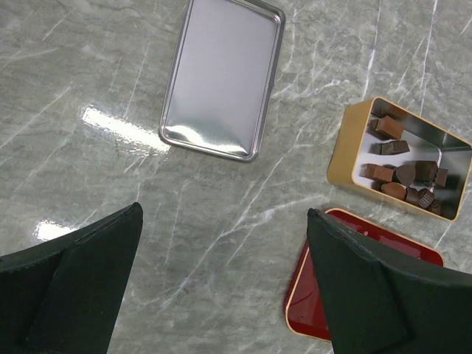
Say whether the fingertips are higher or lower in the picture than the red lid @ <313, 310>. higher
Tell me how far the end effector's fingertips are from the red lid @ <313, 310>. 0.304 m
